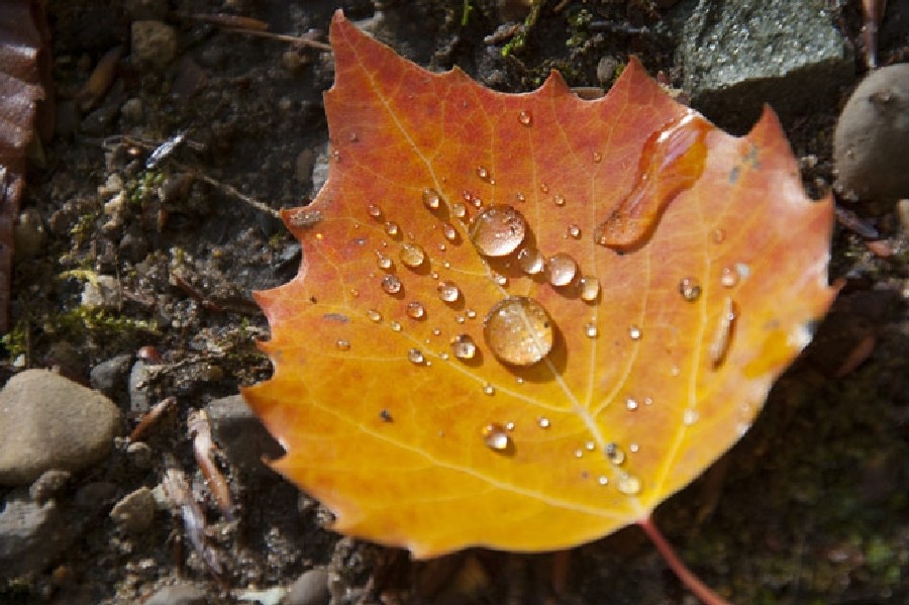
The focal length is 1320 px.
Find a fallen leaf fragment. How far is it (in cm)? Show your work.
Location: (523, 251)
Opposite edges: (244, 393), (830, 207)
Span in pixels = √((830 − 244)² + (393 − 207)²) = 615 px
Physical span ≈ 6.4 cm
Depth = focal length × physical span / span in pixels = 1320 × 6.4 / 615 = 13.7 cm
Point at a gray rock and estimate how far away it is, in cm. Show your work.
Location: (241, 434)
Opposite edges: (214, 400), (271, 472)
Span in pixels = √((271 − 214)² + (472 − 400)²) = 92 px
Physical span ≈ 1.1 cm
Depth = focal length × physical span / span in pixels = 1320 × 1.1 / 92 = 15.8 cm
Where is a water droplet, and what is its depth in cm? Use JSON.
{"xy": [518, 330], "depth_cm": 13.7}
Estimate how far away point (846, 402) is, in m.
0.14
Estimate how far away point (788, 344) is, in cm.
12.8
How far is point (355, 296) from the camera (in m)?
0.14
